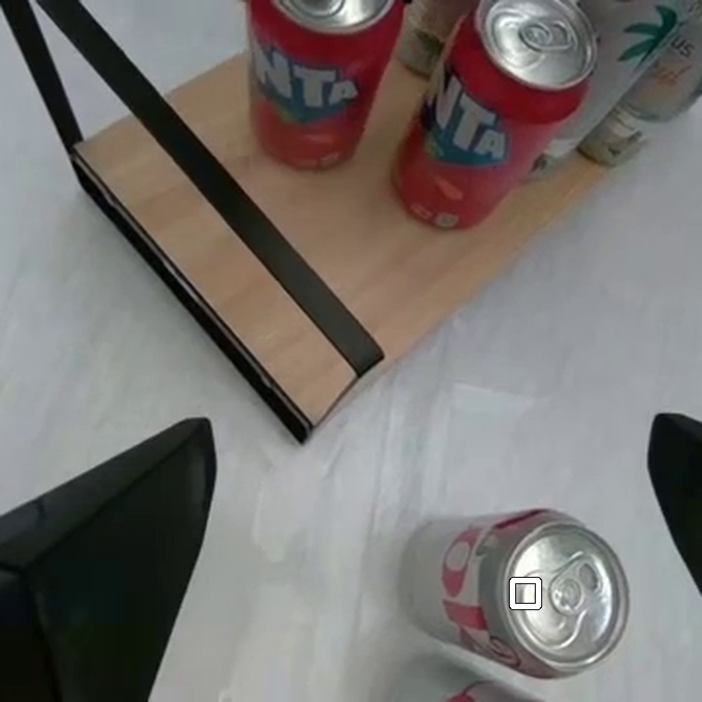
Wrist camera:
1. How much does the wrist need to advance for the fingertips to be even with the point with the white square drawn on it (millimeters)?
101mm
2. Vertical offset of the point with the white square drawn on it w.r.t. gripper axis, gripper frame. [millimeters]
118mm down
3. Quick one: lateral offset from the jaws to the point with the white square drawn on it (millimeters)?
50mm to the right
